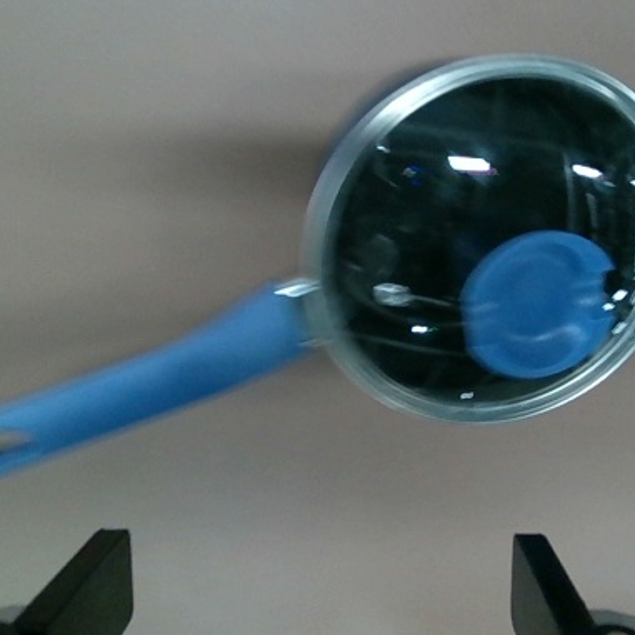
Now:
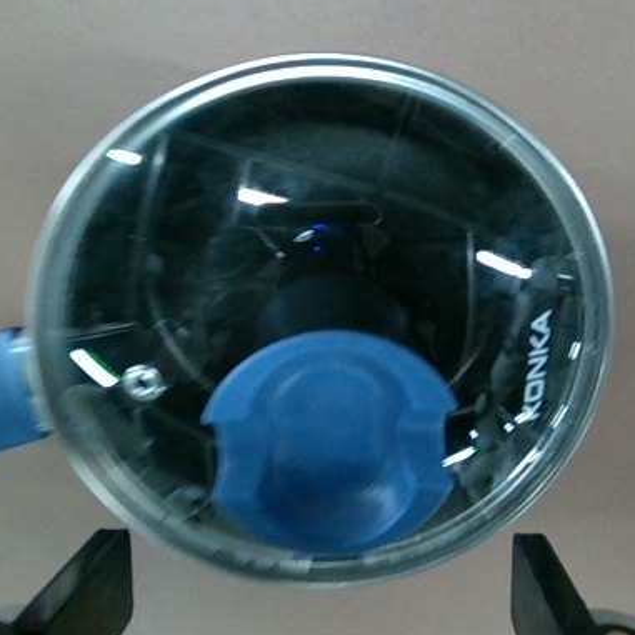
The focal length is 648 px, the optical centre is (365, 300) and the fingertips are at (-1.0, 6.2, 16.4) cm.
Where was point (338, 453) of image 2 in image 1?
[542, 310]
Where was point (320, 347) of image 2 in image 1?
[525, 245]
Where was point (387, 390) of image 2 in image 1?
[566, 265]
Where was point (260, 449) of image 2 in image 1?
[496, 317]
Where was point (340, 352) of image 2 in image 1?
[538, 245]
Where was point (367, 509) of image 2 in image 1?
[565, 339]
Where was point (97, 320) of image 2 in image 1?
[346, 263]
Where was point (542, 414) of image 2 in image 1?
out of view
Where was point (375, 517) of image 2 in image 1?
[572, 342]
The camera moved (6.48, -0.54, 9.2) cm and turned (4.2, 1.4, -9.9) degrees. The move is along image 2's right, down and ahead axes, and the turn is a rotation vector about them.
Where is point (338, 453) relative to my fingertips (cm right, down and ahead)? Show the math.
Same point in image 1: (542, 310)
Lens distortion: small
With the camera's turn undone = (542, 310) rotated by (-4.2, -1.4, 9.9) degrees = (518, 386)
Shift in x = 518 - 338 = 180 px
Pixels from centre = 518 - 365 = 153 px
Depth = (focal length * move right - pixels from centre * move ahead) / shift = (648 * 6.48 - 153 * 9.2) / 180 = (4199.04 - 1407.6) / 180 = 2791.44 / 180 = 15.5 cm
Right of the camera = (x - centre x) * depth / focal length = (338 - 365) * 15.5 / 648 = -0.6 cm
Down from the camera = (y - centre y) * depth / focal length = (453 - 300) * 15.5 / 648 = 3.7 cm
From the fingertips = (right, down, depth) - fingertips = (-0.6, 3.7, 15.5) - (-1.0, 6.2, 16.4) = (0.4, -2.5, -0.9) cm
Between the fingers? no
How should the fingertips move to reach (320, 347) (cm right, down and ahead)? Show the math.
Same point in image 1: (525, 245)
Lens distortion: small
With the camera's turn undone = (525, 245) rotated by (-4.2, -1.4, 9.9) degrees = (511, 319)
Shift in x = 511 - 320 = 191 px
Pixels from centre = 511 - 365 = 146 px
Depth = (focal length * move right - pixels from centre * move ahead) / shift = (648 * 6.48 - 146 * 9.2) / 191 = (4199.04 - 1343.2) / 191 = 2855.84 / 191 = 15.0 cm
Right of the camera = (x - centre x) * depth / focal length = (320 - 365) * 15.0 / 648 = -1.0 cm
Down from the camera = (y - centre y) * depth / focal length = (347 - 300) * 15.0 / 648 = 1.1 cm
From the fingertips = (right, down, depth) - fingertips = (-1.0, 1.1, 15.0) - (-1.0, 6.2, 16.4) = (0.0, -5.1, -1.4) cm
Between the fingers? no
